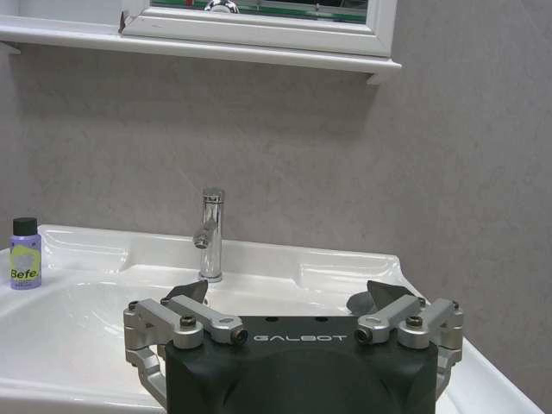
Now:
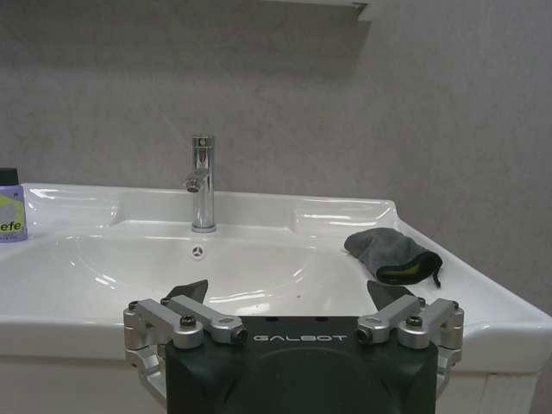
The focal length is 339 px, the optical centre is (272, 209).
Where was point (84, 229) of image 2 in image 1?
[96, 275]
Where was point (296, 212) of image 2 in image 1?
[301, 265]
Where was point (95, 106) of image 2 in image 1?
[113, 155]
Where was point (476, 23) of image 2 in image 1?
[481, 89]
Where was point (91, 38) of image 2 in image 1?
[114, 93]
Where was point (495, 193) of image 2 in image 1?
[501, 252]
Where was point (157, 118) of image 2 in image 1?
[171, 168]
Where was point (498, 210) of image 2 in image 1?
[504, 269]
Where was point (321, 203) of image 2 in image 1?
[326, 257]
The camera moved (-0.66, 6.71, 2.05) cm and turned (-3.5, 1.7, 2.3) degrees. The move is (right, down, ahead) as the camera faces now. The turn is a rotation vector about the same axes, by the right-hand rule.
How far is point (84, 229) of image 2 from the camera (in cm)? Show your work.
In image 1: (96, 275)
Lens distortion: small
Without the rotation = (96, 275) rotated by (3.5, -1.7, -2.3) degrees = (87, 262)
Parallax in y = 262 − 229 = 33 px
Pixels from centre = 262 − 209 = 53 px
Depth = (focal length × move down − pixels from centre × move ahead) / parallax = (339 × 6.71 − 53 × 2.05) / 33 = (2274.69 − 108.65) / 33 = 2166.04 / 33 = 65.6 cm
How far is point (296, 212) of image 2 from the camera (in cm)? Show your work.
In image 1: (301, 265)
Lens distortion: small
Without the rotation = (301, 265) rotated by (3.5, -1.7, -2.3) degrees = (292, 243)
Parallax in y = 243 − 212 = 31 px
Pixels from centre = 243 − 209 = 34 px
Depth = (focal length × move down − pixels from centre × move ahead) / parallax = (339 × 6.71 − 34 × 2.05) / 31 = (2274.69 − 69.7) / 31 = 2204.99 / 31 = 71.1 cm
